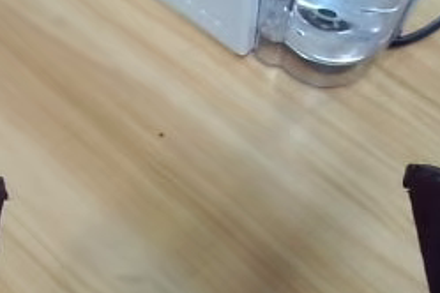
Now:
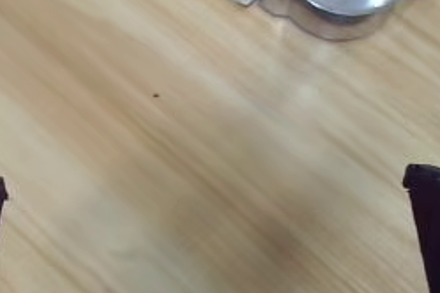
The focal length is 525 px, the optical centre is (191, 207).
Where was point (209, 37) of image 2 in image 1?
[209, 84]
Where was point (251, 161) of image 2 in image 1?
[248, 194]
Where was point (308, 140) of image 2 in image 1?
[299, 175]
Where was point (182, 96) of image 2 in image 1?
[185, 135]
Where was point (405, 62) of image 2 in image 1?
[386, 106]
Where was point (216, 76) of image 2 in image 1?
[216, 118]
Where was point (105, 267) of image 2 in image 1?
[113, 290]
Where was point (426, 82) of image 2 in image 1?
[406, 124]
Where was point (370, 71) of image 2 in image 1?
[355, 114]
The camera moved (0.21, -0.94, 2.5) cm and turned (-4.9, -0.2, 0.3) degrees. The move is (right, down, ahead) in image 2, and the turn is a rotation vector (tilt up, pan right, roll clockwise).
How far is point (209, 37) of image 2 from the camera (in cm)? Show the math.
In image 1: (209, 84)
Lens distortion: small
Without the rotation = (209, 84) rotated by (4.9, 0.2, -0.3) degrees = (211, 35)
Disparity in x = 211 - 209 = 2 px, too small to triangulate
Depth by eye ≈ 30.2 cm
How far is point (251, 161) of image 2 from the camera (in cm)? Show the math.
In image 1: (248, 194)
Lens distortion: small
Without the rotation = (248, 194) rotated by (4.9, 0.2, -0.3) degrees = (250, 149)
Disparity in y = 149 - 161 = -12 px
Pixels from centre = 149 - 207 = -58 px
Depth = (focal length × move down - pixels from centre × move ahead) / disparity = (525 × (-0.94) - (-58) × 2.5) / (-12) = (-493.5 - (-145)) / (-12) = -348.5 / (-12) = 29.0 cm
